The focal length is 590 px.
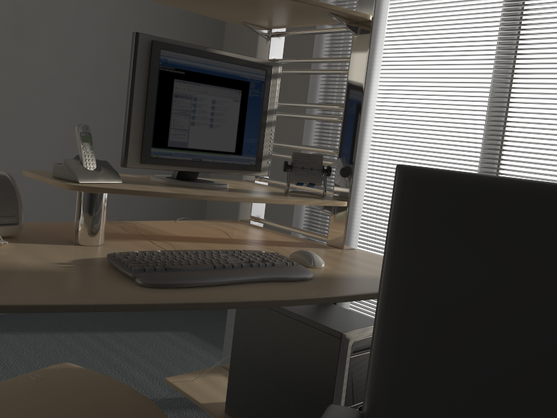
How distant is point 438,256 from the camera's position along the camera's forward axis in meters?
0.84

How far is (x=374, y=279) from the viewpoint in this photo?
1.54m

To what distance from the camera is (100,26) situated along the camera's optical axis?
125 inches

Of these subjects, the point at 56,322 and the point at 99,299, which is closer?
the point at 99,299

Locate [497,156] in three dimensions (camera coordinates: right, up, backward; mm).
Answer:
(966, 234, -2612)

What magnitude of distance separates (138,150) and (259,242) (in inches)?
18.9

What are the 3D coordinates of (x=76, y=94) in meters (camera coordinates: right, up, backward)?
(-1.08, 0.62, -3.14)

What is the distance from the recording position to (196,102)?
1742 millimetres

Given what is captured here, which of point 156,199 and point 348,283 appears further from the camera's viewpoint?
point 156,199

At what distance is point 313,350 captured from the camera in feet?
5.56

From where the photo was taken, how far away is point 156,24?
340cm

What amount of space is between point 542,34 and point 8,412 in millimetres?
2326

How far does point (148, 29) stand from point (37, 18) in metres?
0.64

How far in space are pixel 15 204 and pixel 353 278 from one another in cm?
88

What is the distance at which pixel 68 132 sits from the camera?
314cm

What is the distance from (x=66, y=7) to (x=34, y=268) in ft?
7.25

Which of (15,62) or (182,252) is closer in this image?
(182,252)

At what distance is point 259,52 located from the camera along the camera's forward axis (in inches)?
87.3

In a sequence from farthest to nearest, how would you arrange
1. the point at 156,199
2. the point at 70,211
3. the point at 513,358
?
the point at 156,199
the point at 70,211
the point at 513,358

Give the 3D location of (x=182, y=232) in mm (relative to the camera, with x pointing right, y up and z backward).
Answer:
(-307, -75, -1876)

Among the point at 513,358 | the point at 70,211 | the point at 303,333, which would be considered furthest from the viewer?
the point at 70,211

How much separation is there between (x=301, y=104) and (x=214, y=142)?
43cm

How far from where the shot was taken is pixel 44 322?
3.00 metres
